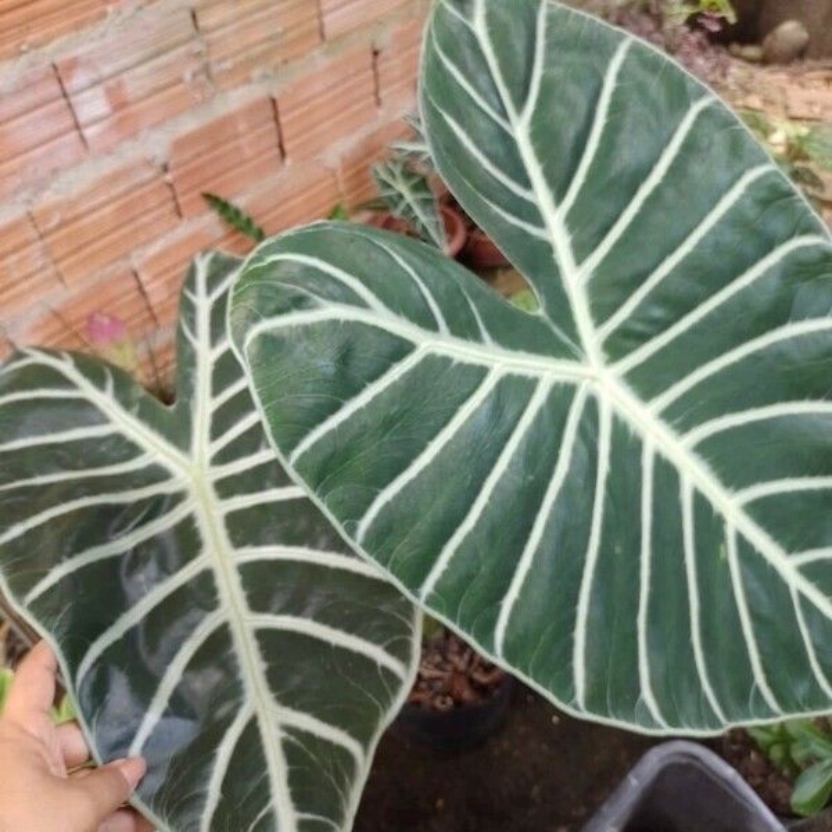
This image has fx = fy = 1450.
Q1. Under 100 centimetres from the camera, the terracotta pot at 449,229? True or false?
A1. false

